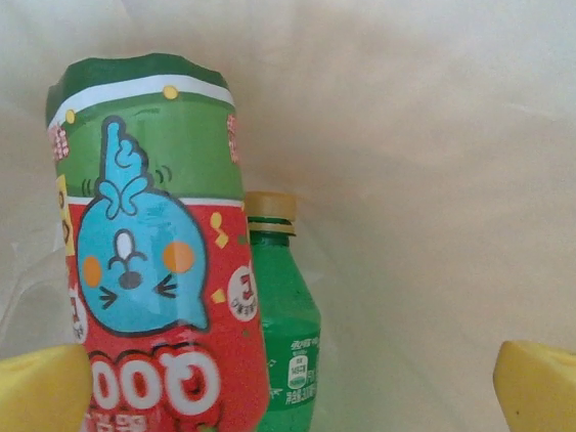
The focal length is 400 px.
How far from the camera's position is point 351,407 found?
9.29 inches

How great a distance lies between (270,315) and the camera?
0.571 feet

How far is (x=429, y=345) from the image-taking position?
24.6 centimetres

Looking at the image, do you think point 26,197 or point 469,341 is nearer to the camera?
point 26,197

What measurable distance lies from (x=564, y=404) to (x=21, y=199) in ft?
0.820

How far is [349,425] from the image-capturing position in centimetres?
23.5

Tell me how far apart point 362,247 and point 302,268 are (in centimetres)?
4.0

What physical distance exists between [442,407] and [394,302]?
71mm

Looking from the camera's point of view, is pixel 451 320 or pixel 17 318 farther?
pixel 451 320

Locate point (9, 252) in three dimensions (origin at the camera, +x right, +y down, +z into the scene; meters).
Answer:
(-0.151, 0.020, 0.217)

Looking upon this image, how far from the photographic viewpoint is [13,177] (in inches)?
8.67

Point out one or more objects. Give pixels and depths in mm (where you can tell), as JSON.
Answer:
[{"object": "green bottle", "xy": [286, 345], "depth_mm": 174}, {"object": "cartoon bottle", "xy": [157, 273]}]

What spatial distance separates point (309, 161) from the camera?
248mm

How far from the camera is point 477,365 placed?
25.0cm

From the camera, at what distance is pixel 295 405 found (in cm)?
17.8

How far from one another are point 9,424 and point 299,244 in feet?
0.594

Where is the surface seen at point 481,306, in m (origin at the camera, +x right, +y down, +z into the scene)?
(0.122, 0.057, 0.253)
